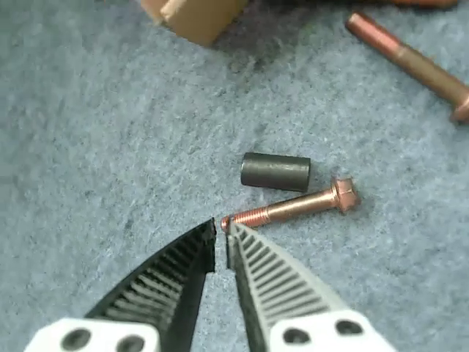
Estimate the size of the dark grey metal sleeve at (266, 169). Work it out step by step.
Physical size: about 3.4 cm
Opposite edges: (241, 167), (309, 175)
Apparent size = sqrt((309 - 241)^2 + (175 - 167)^2) = 68 px
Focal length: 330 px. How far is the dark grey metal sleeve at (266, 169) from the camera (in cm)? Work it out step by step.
Distance = focal length * physical size / apparent size = 330 * 3.4 / 68 = 16.5 cm
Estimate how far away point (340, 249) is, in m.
0.178
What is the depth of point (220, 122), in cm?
18.3
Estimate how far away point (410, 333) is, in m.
0.176
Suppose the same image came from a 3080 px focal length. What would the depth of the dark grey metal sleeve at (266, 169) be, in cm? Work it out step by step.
Distance = focal length * physical size / apparent size = 3080 * 3.4 / 68 = 154.0 cm
